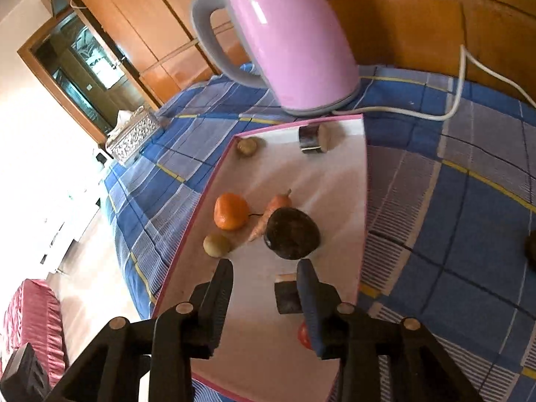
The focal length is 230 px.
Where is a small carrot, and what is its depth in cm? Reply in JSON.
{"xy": [280, 200], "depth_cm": 22.6}
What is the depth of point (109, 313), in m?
1.19
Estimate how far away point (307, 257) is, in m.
0.20
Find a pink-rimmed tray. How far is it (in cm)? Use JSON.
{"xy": [260, 366], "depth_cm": 15.8}
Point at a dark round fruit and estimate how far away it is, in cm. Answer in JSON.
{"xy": [292, 235], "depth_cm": 18.8}
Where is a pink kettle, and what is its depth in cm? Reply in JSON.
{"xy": [292, 36], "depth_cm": 22.6}
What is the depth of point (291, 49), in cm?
24.0
